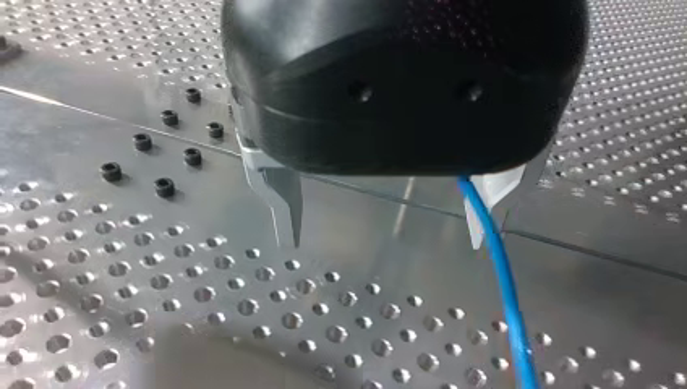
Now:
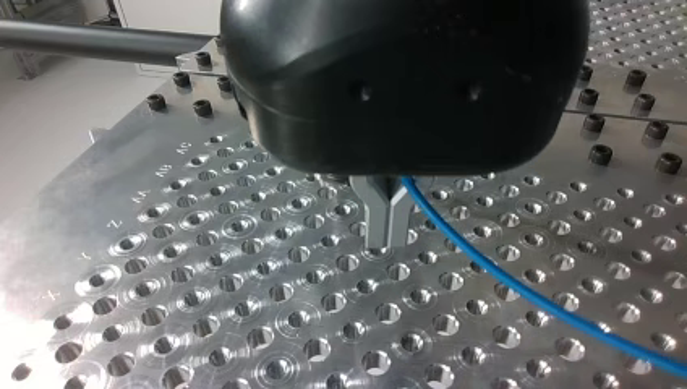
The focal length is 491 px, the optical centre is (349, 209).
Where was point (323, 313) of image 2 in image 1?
out of view
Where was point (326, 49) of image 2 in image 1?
moved
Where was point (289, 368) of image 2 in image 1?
out of view
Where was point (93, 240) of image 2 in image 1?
out of view
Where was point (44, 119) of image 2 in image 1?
out of view
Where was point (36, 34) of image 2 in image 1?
out of view
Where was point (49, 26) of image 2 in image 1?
out of view
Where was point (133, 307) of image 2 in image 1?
out of view
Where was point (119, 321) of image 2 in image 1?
out of view
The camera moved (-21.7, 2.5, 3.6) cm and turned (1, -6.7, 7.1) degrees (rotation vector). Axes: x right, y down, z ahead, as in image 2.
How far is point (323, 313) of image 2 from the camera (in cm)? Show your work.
In image 1: out of view, so can't triangulate
Estimated depth ~ 17.6 cm
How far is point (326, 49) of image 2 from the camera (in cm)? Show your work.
In image 1: it moved, so can't triangulate
Estimated depth ~ 7.4 cm
